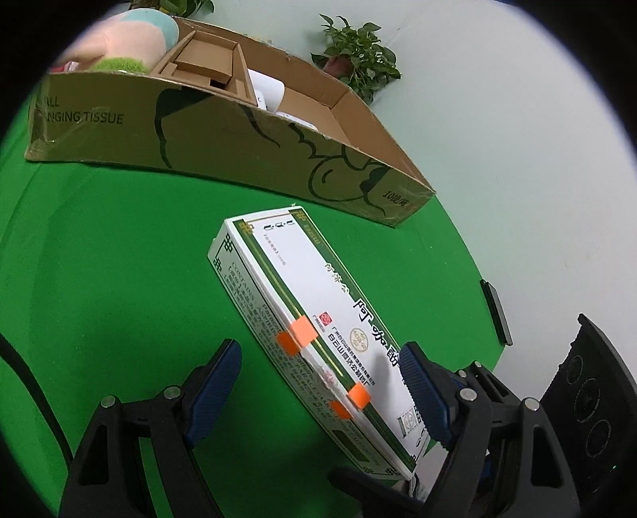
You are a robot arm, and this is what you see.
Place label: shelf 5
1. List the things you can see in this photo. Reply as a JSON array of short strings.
["green table surface", "open cardboard box", "white and green printed box", "soft pastel plush item", "small cardboard box", "white items in the cardboard box", "leafy green plant", "black gripper parts with blue pads", "black cable", "small dark flat object", "white wall"]
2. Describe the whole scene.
A white and green printed box with orange stickers lies on a green surface, between black gripper parts with blue pads. Behind it is an open cardboard box holding a soft pastel item, a smaller cardboard box and some white things. A leafy plant and a plain pale wall are in the background.
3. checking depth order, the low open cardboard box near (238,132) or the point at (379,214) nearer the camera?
the low open cardboard box near (238,132)
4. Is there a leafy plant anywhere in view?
Yes, near the top.
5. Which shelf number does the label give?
The label gives shelf 5.
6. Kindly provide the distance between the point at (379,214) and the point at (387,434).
25.5 cm
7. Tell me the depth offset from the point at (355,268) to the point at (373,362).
-10.7 cm
